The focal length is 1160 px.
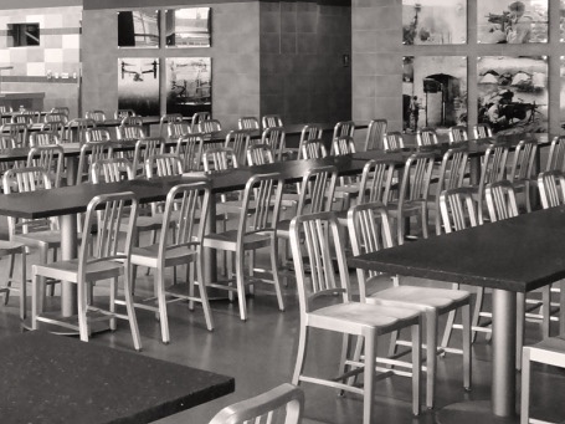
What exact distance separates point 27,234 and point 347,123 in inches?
274

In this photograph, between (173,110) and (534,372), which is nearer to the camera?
(534,372)

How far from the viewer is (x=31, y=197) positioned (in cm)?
628

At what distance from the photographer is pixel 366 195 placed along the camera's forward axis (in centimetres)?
797

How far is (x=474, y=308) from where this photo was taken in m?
5.74

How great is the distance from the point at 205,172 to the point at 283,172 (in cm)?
77

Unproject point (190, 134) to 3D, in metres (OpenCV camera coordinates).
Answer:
(-0.93, -0.78, 11.65)

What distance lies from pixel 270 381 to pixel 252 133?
23.7 ft

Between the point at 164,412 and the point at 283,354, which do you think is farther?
the point at 283,354

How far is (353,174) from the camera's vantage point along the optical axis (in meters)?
9.06

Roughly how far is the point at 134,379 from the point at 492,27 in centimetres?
1139

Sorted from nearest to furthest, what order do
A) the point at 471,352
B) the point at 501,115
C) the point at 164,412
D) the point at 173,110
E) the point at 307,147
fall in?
the point at 164,412 < the point at 471,352 < the point at 307,147 < the point at 501,115 < the point at 173,110

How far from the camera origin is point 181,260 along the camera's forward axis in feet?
20.7

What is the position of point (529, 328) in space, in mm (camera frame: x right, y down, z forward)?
(1343, 639, 6545)

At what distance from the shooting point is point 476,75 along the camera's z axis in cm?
1362

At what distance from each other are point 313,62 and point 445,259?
1204 centimetres

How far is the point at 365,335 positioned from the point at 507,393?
0.61 meters

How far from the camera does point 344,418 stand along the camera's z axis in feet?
15.6

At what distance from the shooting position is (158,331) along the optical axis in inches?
246

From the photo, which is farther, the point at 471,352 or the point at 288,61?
the point at 288,61

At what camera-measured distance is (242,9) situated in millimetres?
15024

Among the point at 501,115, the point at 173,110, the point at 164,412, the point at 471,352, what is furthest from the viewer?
the point at 173,110

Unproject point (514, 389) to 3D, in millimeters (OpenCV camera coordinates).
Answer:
(908, 700, 4706)
